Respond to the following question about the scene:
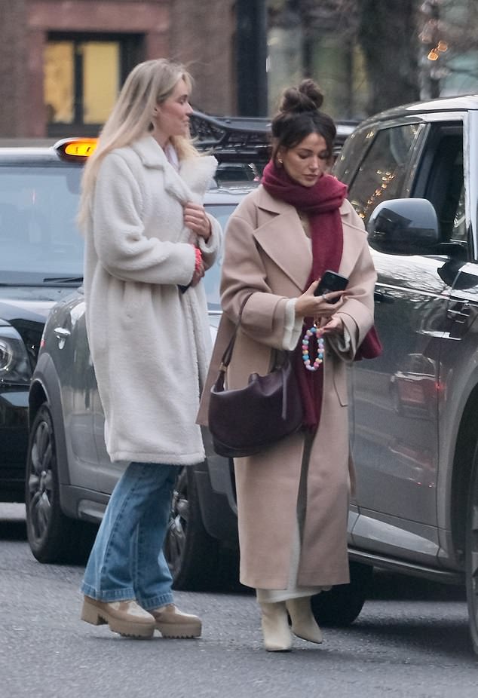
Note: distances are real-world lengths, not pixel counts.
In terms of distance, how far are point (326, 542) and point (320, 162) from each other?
1.14 meters

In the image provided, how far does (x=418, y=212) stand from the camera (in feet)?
37.5

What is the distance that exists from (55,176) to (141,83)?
8.11 m

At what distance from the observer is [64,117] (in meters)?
59.4

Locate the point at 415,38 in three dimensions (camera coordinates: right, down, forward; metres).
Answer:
(1.59, -2.80, 33.94)

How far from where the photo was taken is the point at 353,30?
40.5 meters

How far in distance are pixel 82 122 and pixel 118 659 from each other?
4887cm

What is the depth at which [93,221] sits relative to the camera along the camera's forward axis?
11.8m

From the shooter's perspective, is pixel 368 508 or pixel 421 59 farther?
pixel 421 59

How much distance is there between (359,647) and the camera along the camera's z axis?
12.1m

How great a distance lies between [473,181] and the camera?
11.7 meters

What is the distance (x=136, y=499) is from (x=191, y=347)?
0.51m

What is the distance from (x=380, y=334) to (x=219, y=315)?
256 cm

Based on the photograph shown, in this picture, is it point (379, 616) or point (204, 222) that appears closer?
point (204, 222)

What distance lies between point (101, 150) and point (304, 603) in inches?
62.2

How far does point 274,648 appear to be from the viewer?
1145 cm

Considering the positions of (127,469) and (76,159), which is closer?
(127,469)

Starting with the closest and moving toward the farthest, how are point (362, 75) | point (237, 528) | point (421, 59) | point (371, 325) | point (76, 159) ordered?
point (371, 325), point (237, 528), point (76, 159), point (421, 59), point (362, 75)

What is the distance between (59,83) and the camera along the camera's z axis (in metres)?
59.6

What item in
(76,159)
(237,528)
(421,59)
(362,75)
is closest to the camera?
(237,528)

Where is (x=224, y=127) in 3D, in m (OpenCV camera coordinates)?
(-0.08, -1.15, 19.58)

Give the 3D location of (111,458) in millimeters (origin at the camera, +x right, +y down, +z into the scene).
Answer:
(-401, 346, 11859)

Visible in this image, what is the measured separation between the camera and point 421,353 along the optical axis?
1130 cm
